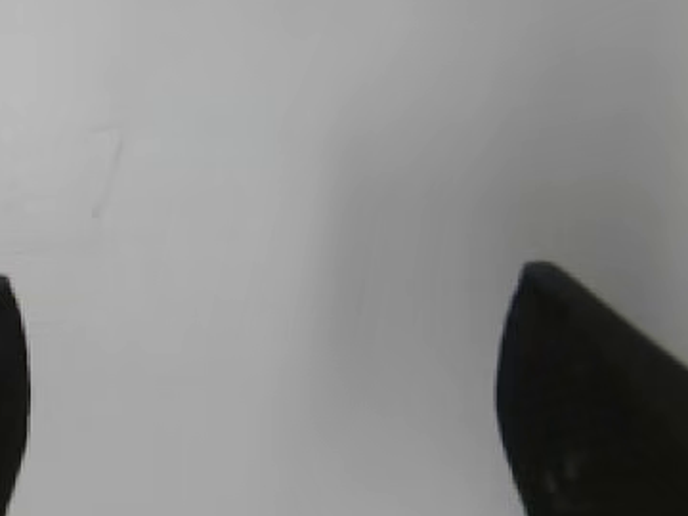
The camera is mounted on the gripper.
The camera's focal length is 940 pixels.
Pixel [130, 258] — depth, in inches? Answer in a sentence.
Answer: The distance between the camera and pixel [130, 258] comes out to 13.0 inches.
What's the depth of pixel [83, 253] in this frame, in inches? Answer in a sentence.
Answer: As far as I can tell, pixel [83, 253] is 12.9 inches from the camera.
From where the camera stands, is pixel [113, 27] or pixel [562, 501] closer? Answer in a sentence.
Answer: Of pixel [113, 27] and pixel [562, 501], the one in front from the camera's view is pixel [562, 501].
